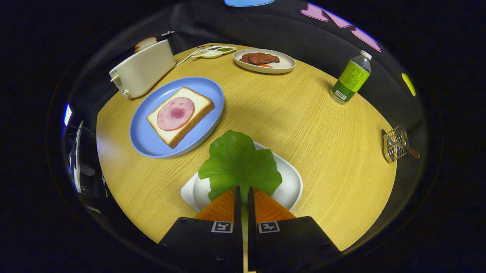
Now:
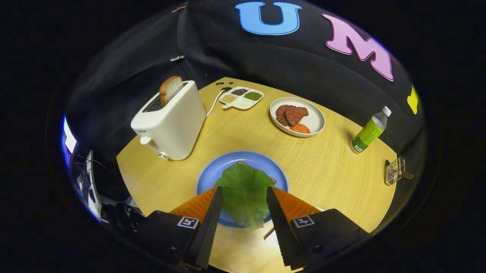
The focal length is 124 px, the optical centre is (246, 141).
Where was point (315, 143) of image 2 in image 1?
[281, 80]
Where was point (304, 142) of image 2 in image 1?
[266, 78]
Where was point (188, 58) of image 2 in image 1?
[178, 32]
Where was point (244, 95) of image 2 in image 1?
[216, 49]
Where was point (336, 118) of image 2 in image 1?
[315, 71]
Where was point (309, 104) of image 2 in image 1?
[281, 55]
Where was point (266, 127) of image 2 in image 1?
[227, 67]
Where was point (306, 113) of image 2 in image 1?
[277, 60]
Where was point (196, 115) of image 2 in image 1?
[163, 62]
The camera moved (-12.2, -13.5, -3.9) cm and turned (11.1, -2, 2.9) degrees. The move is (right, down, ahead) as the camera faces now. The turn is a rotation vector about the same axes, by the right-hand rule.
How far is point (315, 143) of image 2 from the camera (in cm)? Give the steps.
Same point in image 1: (281, 80)
Lens distortion: too large to triangulate
Estimated depth ≈ 34.4 cm
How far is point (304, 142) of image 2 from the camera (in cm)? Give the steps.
Same point in image 1: (266, 78)
Lens distortion: too large to triangulate
Estimated depth ≈ 34.7 cm
